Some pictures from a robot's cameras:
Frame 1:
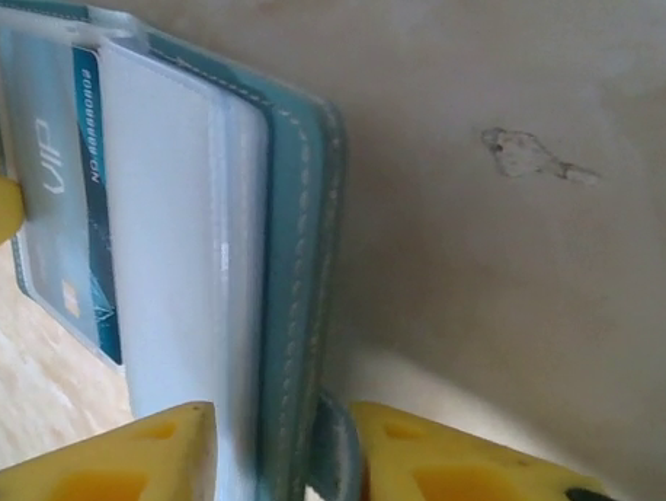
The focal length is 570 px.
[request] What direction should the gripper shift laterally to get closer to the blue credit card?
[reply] left
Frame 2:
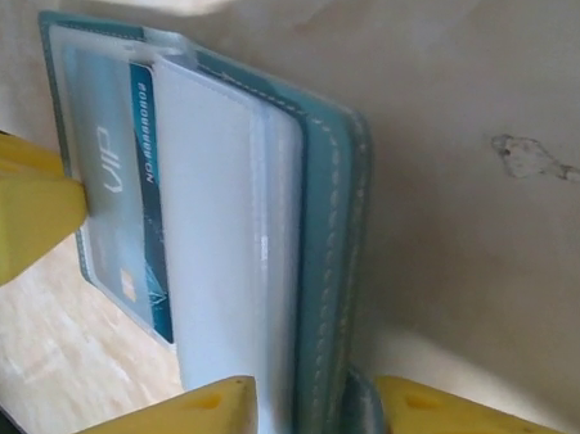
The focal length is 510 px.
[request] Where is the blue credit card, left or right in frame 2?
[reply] left
